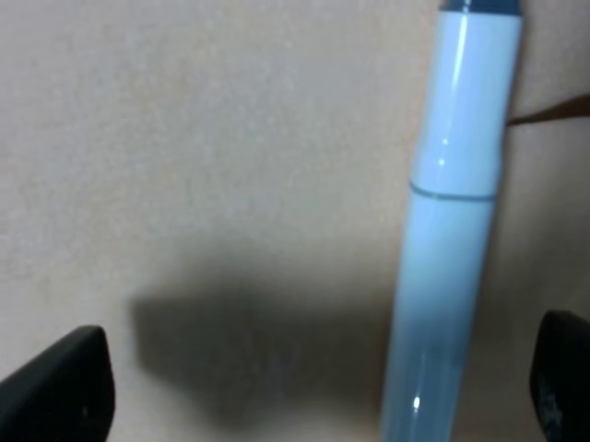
depth at the pen located at (452, 230): 11 centimeters
depth reading for the surface at (384, 91): 11 centimeters
the surface at (135, 199) depth value: 13 centimeters
the surface at (261, 203) camera depth: 12 centimeters
